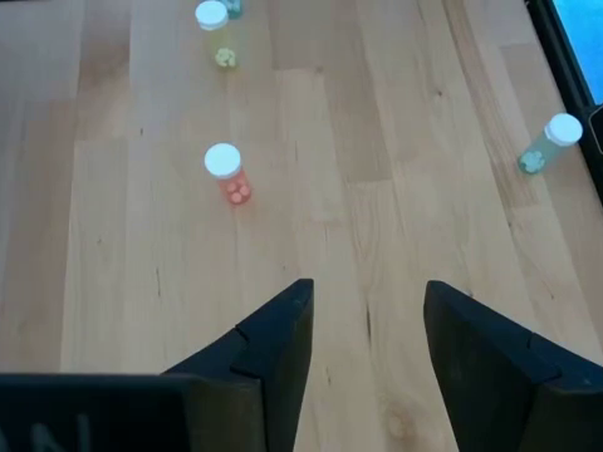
### On which side, left or right, of the fingers is the white cap located at (563, 129)?
Pretty sure it's right.

### With respect to the gripper, is the orange white-capped bottle located at (222, 156) located on the left or on the right?
Left, judging by the image.

### Needed: the hand-frame displacement taking the fingertips to the yellowish bottle located at (206, 18).
Looks like 12.0 cm to the left, 10.8 cm up and 28.9 cm forward.

### How far must I push the gripper forward so the fingertips line up with the orange white-capped bottle located at (222, 156)?
20.7 cm from the fingertips.

### What is the distance between the camera and the white cap located at (563, 129)?
About 32.5 cm.

